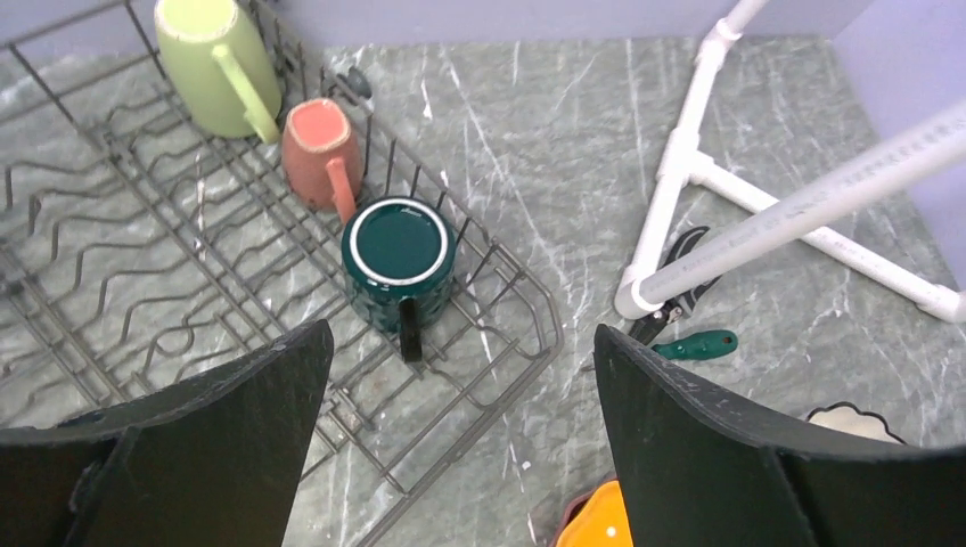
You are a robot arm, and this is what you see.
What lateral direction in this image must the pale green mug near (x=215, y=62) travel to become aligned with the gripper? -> Right.
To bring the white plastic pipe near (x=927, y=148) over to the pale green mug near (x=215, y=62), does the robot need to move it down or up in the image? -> Up.
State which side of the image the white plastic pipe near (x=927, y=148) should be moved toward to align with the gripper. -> Left.
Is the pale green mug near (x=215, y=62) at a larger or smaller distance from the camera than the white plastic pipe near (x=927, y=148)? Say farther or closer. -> Farther.
